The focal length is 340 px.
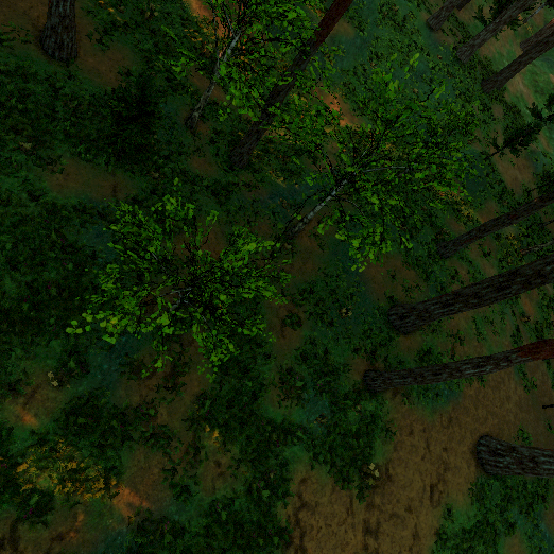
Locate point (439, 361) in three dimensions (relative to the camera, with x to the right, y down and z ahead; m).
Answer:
(7.41, 3.83, 15.10)

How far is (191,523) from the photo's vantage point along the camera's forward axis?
31.1ft

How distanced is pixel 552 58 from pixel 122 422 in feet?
167

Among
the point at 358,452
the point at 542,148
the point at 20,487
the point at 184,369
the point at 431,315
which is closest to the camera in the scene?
the point at 20,487

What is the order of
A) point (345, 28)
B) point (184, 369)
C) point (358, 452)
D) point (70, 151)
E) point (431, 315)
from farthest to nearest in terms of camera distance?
point (345, 28)
point (431, 315)
point (358, 452)
point (70, 151)
point (184, 369)

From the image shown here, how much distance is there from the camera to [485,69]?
28192mm

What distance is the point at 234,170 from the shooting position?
50.7 feet

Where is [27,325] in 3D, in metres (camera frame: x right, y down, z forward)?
(-6.66, 1.30, 9.35)

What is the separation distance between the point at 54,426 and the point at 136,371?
2.22 meters

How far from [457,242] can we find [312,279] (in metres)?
8.43

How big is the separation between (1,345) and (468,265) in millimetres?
20418

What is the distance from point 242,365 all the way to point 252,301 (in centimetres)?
243

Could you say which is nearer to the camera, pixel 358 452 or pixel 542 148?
pixel 358 452

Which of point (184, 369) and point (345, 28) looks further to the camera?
point (345, 28)

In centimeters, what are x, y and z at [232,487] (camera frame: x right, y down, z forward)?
(-129, 630, 1019)

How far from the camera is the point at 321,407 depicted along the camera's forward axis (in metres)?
12.3

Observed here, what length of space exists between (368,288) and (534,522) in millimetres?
12879

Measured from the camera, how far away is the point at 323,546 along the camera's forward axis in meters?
10.8

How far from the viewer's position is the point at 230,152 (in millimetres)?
15653

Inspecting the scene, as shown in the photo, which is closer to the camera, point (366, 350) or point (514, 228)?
point (366, 350)

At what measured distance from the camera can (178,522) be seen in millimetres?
9324

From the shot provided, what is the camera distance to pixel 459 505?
1346 centimetres

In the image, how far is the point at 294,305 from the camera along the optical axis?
1371cm
